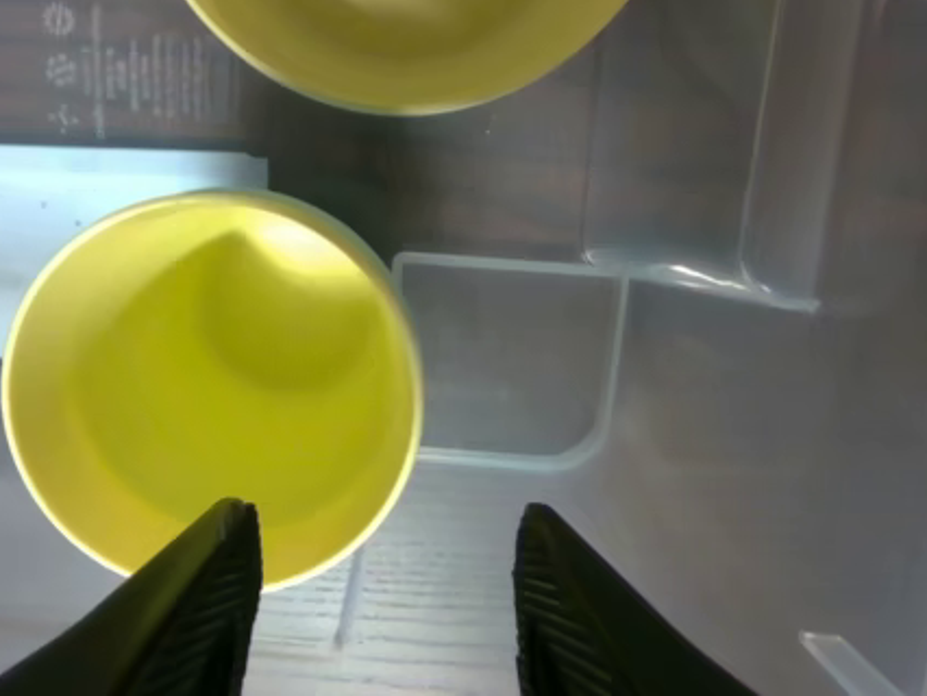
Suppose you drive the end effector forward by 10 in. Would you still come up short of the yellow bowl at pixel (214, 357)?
Nope.

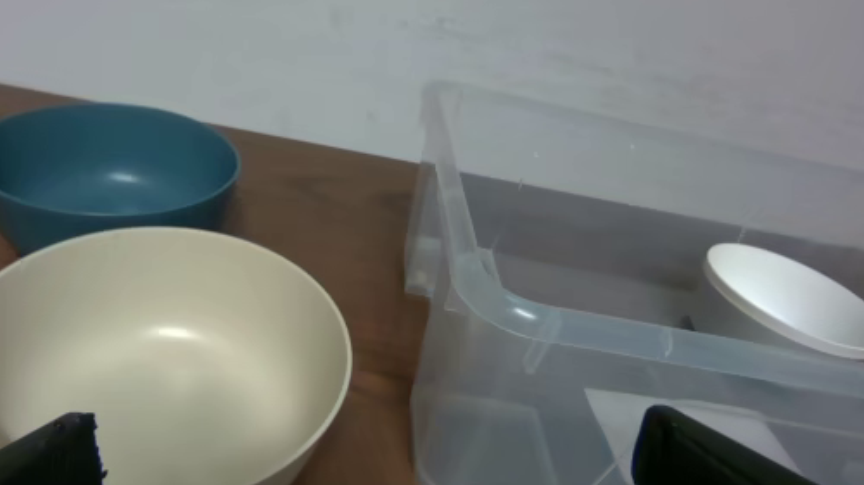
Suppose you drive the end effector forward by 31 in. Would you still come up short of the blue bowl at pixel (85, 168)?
Nope.

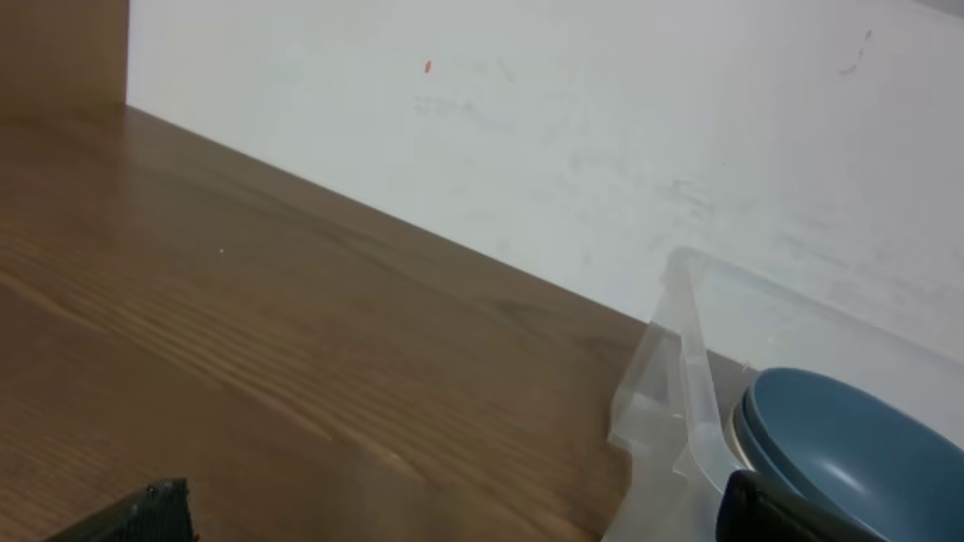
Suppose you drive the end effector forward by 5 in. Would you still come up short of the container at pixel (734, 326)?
Yep.

